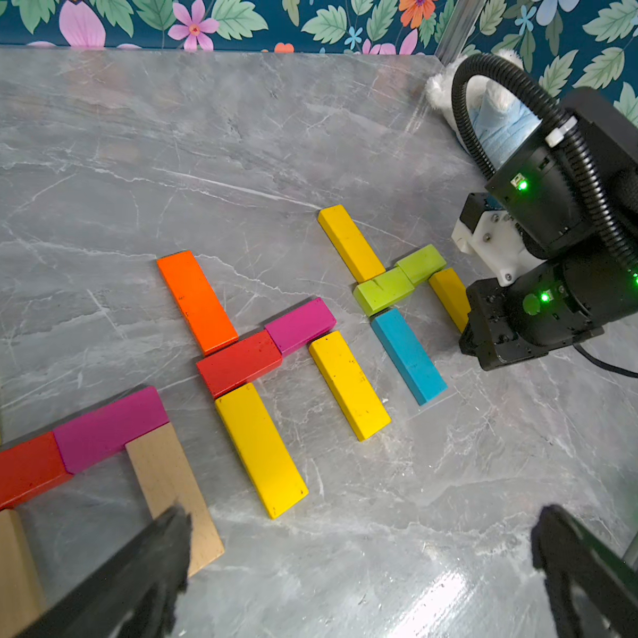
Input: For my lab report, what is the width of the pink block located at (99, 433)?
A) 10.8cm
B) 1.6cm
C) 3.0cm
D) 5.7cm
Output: C)
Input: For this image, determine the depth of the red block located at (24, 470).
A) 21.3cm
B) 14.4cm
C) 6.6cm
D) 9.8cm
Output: A)
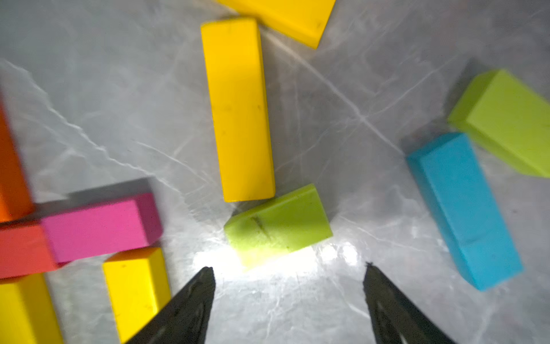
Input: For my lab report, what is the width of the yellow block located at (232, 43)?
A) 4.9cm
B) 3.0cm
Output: B)
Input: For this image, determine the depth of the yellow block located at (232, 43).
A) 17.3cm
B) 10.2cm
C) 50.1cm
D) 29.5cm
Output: B)
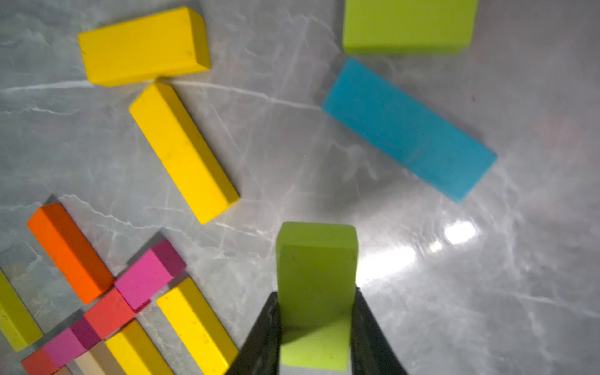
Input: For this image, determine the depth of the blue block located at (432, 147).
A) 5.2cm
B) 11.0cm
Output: B)
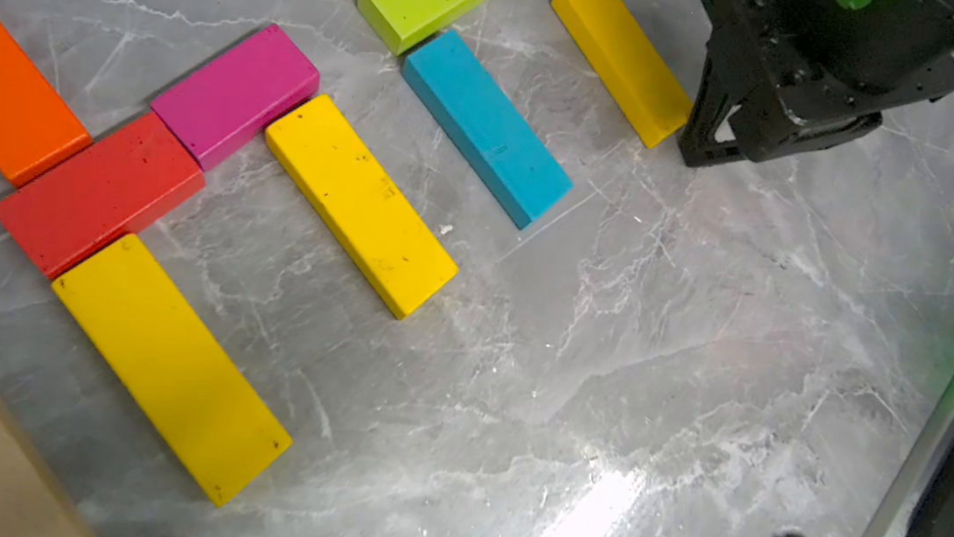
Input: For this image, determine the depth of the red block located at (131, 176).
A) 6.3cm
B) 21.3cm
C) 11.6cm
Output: B)
